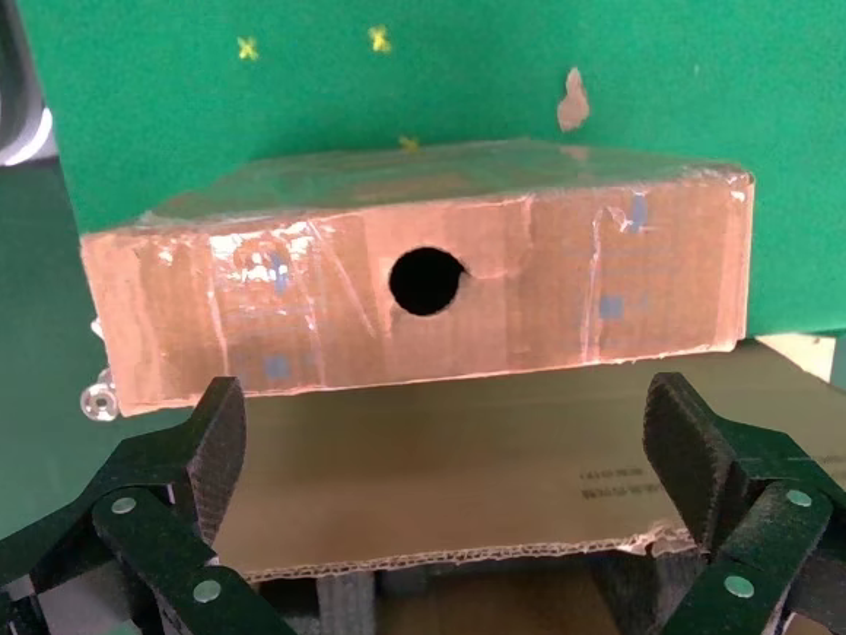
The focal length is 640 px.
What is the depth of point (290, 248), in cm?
17.2
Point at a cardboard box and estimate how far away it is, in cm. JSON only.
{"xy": [512, 256], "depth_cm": 17.1}
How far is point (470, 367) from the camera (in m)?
0.181
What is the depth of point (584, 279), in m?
0.173
